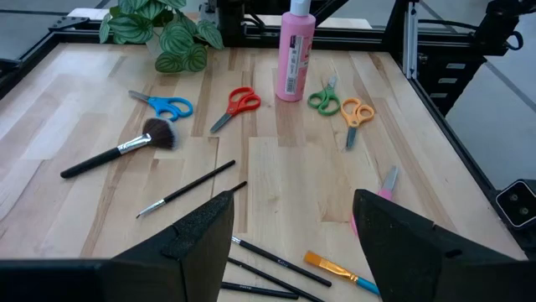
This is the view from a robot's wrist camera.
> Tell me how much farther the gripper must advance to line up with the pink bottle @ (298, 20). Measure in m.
0.33m
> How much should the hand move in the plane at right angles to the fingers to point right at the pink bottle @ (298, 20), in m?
right 0.03m, up 0.10m
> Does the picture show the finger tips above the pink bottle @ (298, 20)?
no
